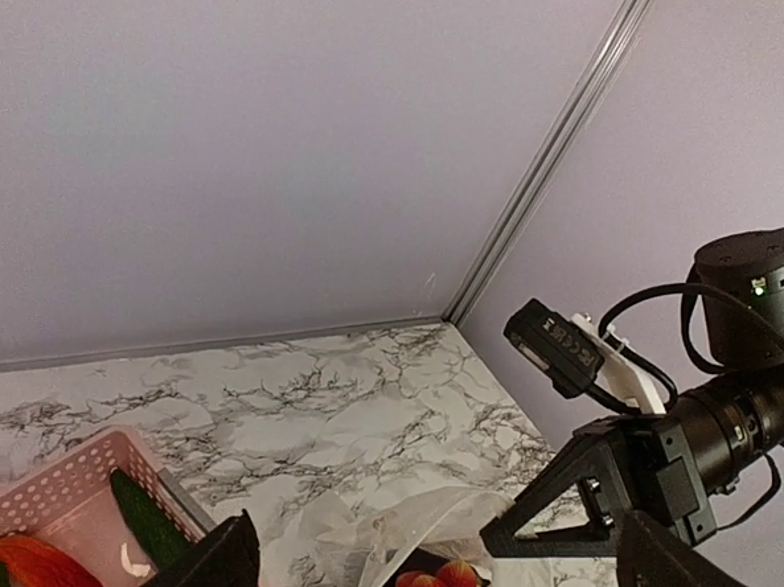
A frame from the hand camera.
From the camera's view, to sweep the green cucumber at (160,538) away from the gripper, do you sweep to the right?
a: no b: yes
a
Turning the image 90 degrees clockwise, in which half would the green cucumber land, top or bottom?
a: bottom b: top
b
